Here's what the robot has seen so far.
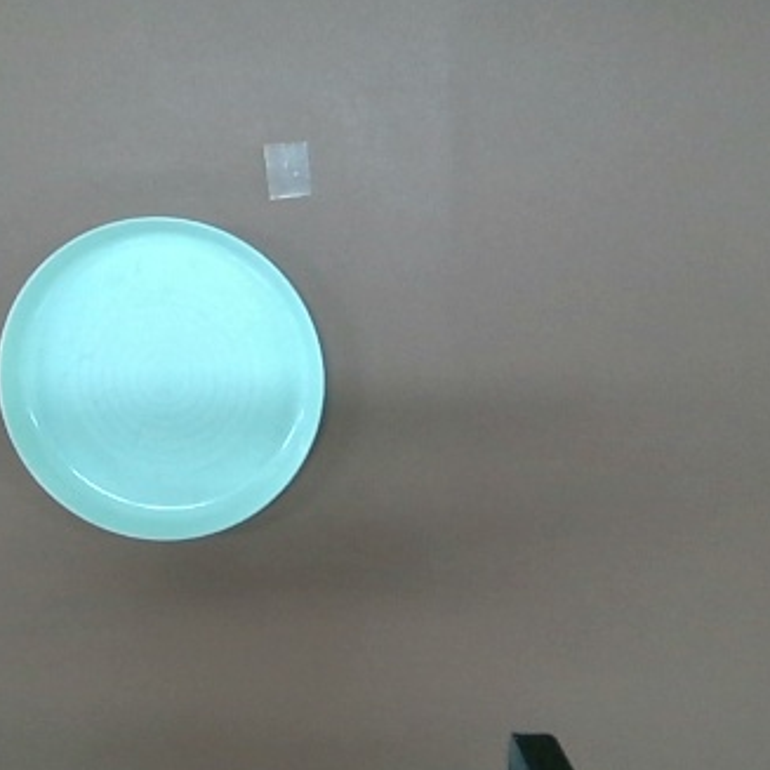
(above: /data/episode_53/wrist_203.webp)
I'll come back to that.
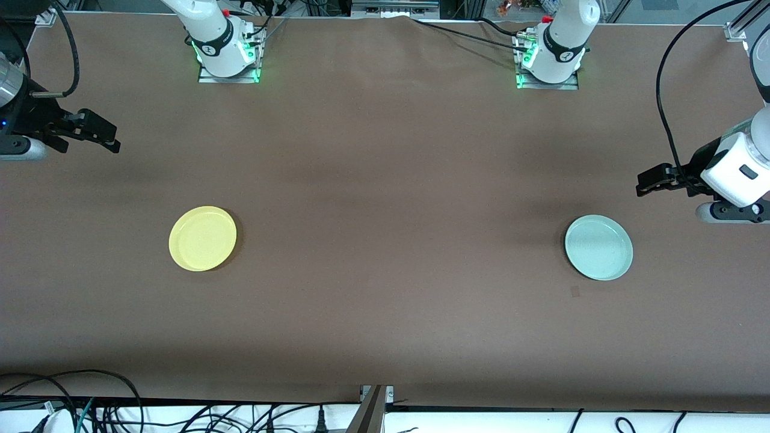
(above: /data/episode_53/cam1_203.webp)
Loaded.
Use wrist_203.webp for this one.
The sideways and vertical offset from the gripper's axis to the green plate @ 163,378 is 7 cm to the left and 5 cm up.
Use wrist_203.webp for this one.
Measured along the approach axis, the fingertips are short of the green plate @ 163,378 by 37 cm.
